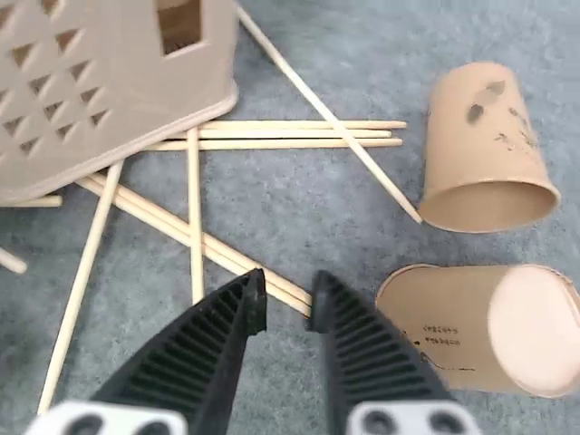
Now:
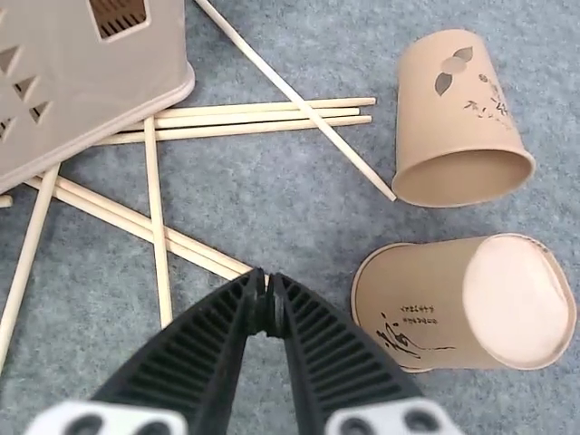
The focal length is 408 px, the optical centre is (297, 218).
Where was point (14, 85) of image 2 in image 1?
[81, 94]
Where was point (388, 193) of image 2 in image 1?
[414, 215]
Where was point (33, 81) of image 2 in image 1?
[98, 91]
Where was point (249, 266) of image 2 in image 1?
[278, 275]
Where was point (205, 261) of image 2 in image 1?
[236, 267]
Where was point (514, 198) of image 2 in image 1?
[535, 229]
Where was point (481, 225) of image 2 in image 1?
[502, 253]
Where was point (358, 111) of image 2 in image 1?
[389, 133]
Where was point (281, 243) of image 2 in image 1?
[309, 255]
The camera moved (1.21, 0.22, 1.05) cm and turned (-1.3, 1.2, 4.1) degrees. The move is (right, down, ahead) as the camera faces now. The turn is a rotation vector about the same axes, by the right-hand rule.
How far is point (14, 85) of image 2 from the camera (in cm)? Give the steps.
In image 1: (81, 94)
Lens distortion: small
With the camera's turn undone = (81, 94) rotated by (1.3, -1.2, -4.1) degrees = (60, 99)
Disparity in x = 60 - 14 = 46 px
Pixels from centre = 60 - 297 = -237 px
Depth = (focal length · move right - pixels from centre · move ahead) / disparity = (408 · 1.21 - (-237) · 1.05) / 46 = (493.68 - (-248.85)) / 46 = 742.53 / 46 = 16.1 cm
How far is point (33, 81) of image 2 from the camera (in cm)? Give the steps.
In image 1: (98, 91)
Lens distortion: small
With the camera's turn undone = (98, 91) rotated by (1.3, -1.2, -4.1) degrees = (77, 95)
Disparity in x = 77 - 33 = 44 px
Pixels from centre = 77 - 297 = -220 px
Depth = (focal length · move right - pixels from centre · move ahead) / disparity = (408 · 1.21 - (-220) · 1.05) / 44 = (493.68 - (-231)) / 44 = 724.68 / 44 = 16.5 cm
